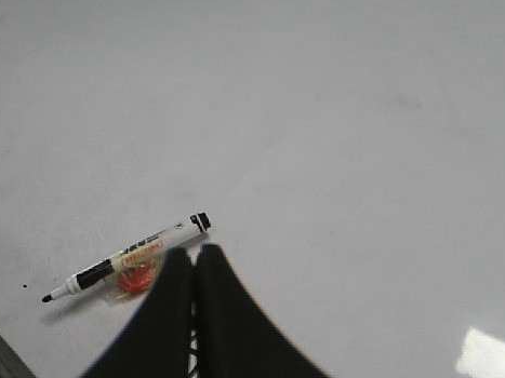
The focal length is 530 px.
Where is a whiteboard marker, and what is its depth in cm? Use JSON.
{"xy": [197, 224], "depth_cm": 42.1}
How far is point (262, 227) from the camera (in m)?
0.406
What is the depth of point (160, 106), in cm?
55.9
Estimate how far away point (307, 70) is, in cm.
51.3
